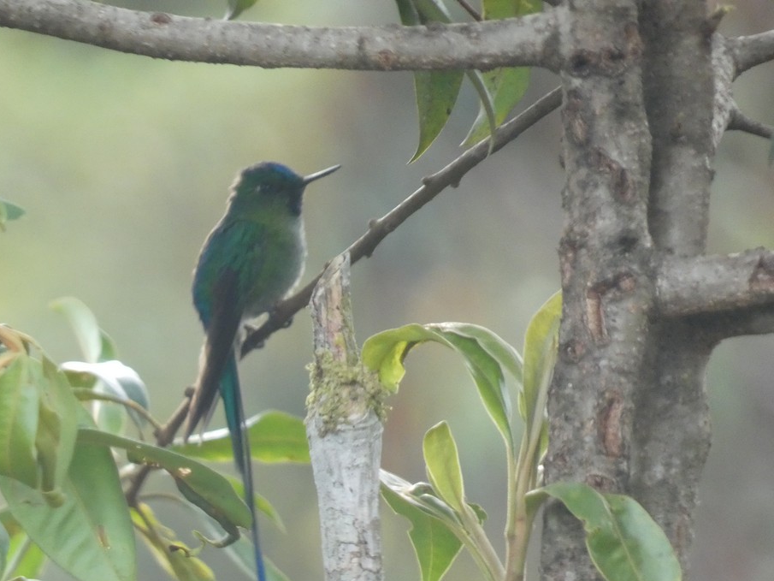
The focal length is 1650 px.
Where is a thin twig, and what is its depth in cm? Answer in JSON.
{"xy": [365, 248], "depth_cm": 61.7}
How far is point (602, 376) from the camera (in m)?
0.546
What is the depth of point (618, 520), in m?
0.518
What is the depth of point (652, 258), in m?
0.555
